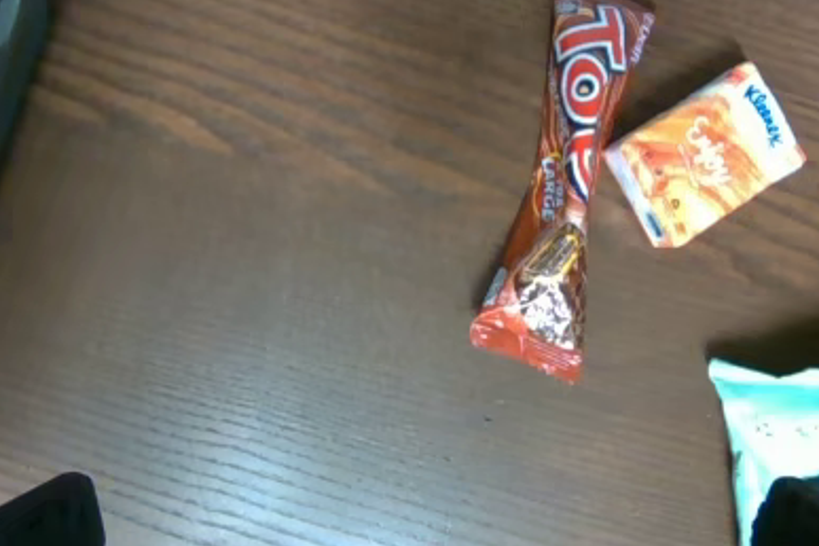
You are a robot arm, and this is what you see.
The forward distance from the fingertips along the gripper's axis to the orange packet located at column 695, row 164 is 0.22 m.
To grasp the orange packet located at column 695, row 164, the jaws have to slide right.
